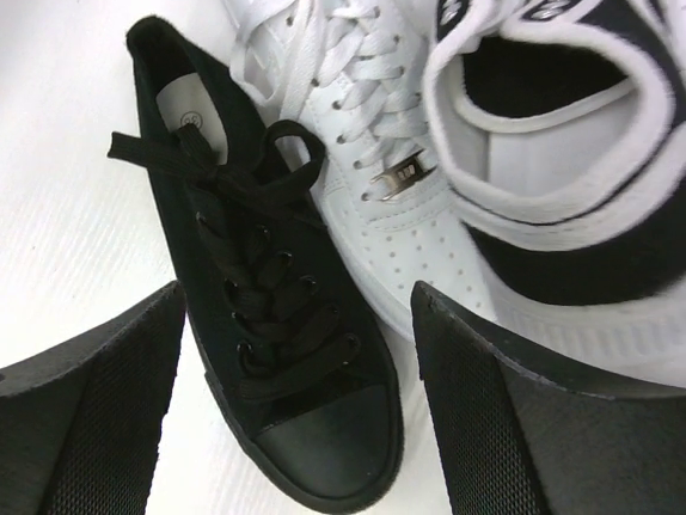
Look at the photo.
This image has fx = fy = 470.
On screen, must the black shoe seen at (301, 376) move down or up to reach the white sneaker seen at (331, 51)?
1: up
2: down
1
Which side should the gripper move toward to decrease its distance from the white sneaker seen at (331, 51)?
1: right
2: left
1
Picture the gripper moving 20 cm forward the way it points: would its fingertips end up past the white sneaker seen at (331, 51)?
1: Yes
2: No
1
